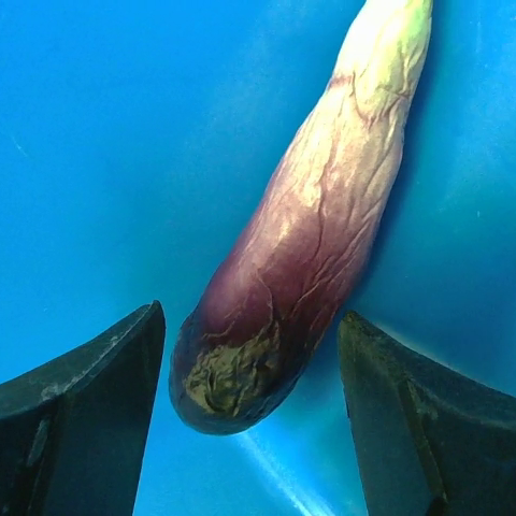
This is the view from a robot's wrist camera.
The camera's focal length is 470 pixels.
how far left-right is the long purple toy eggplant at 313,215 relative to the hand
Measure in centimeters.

right 1.7

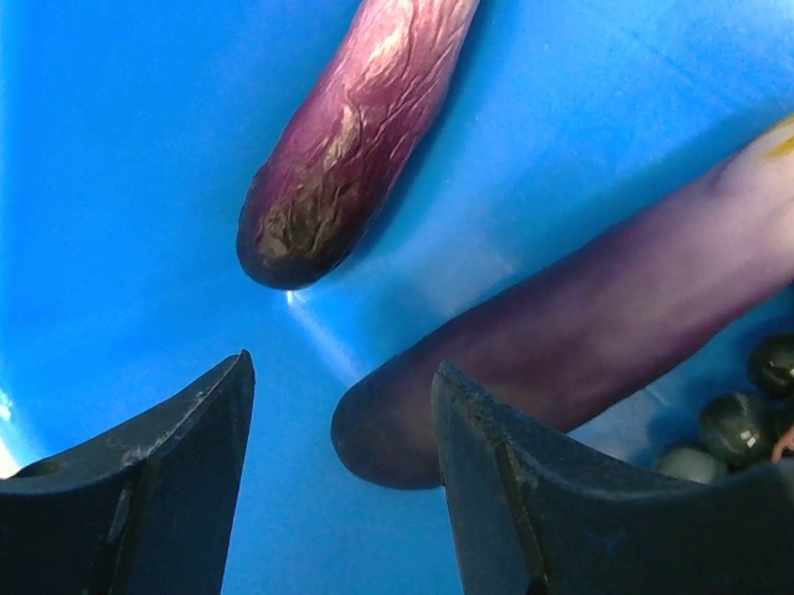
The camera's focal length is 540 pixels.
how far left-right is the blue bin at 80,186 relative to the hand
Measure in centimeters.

left 7.3

